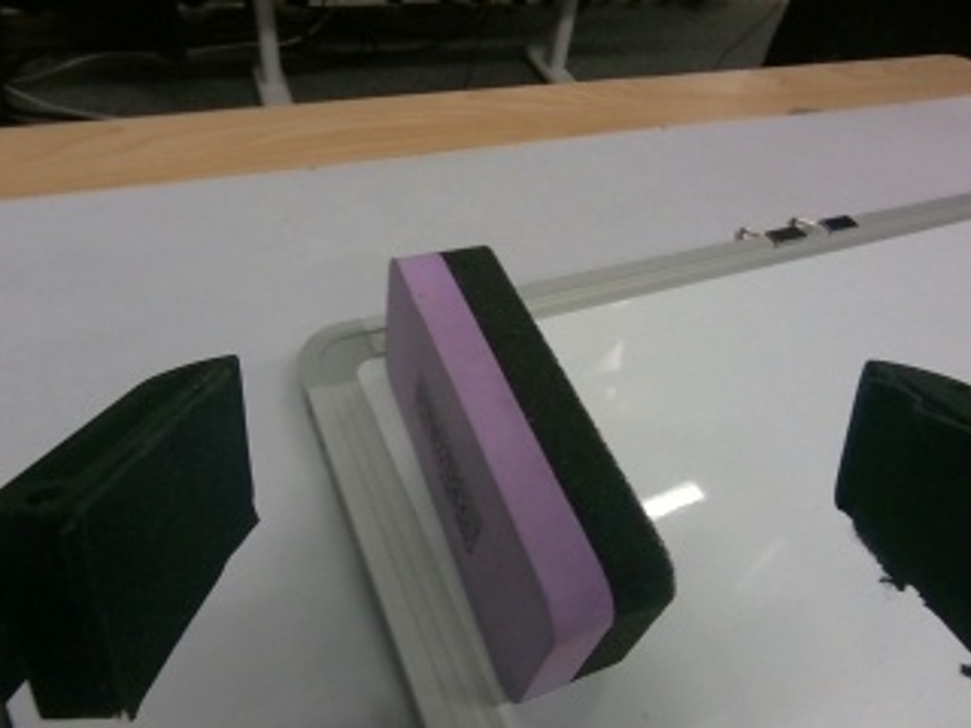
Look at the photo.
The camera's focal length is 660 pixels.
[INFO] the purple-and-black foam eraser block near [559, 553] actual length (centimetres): 10.7
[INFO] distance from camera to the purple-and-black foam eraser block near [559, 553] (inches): 4.9
